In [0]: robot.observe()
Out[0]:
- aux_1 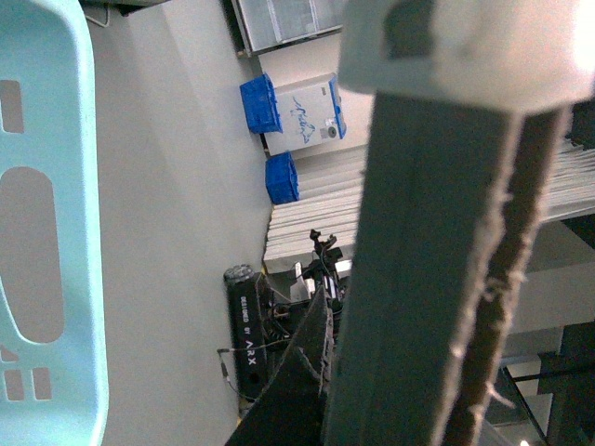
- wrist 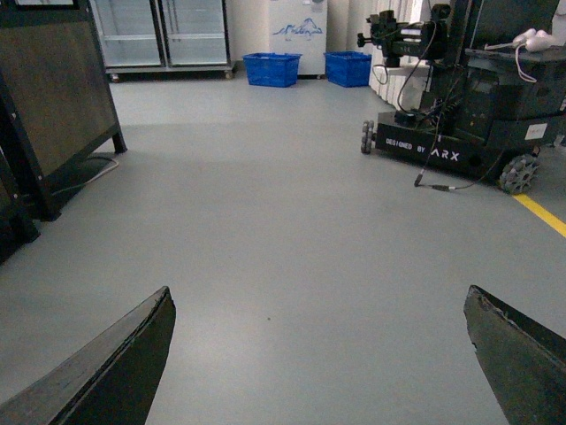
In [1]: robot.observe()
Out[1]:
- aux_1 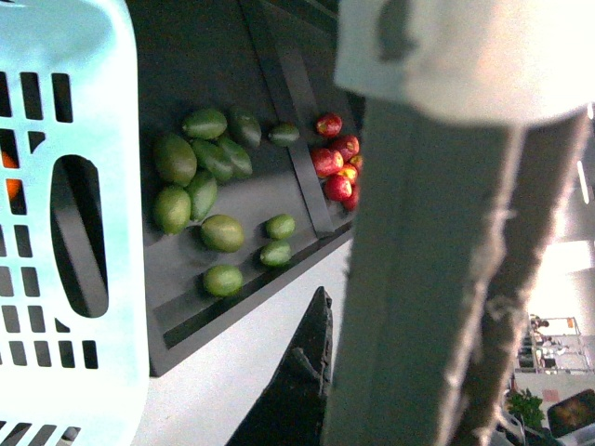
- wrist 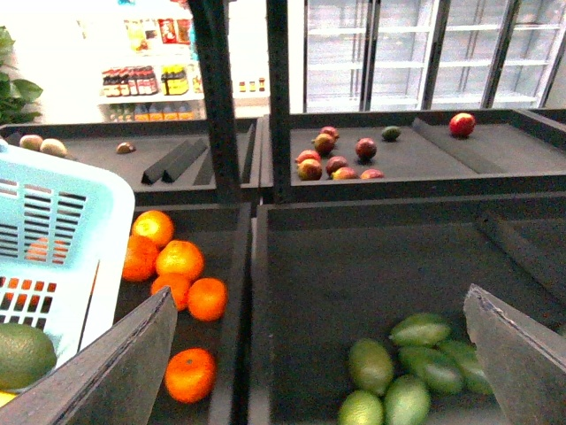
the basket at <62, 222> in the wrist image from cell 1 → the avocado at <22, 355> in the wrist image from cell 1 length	14 cm
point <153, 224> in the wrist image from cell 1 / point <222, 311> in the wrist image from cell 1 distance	24 cm
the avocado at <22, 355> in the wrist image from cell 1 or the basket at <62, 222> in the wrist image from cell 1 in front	the avocado
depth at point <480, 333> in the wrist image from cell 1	9 cm
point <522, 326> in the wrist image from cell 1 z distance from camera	8 cm
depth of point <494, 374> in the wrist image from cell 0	9 cm
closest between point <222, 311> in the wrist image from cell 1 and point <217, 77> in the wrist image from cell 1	point <222, 311> in the wrist image from cell 1
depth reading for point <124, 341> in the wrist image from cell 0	8 cm
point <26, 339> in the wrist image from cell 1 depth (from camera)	34 cm
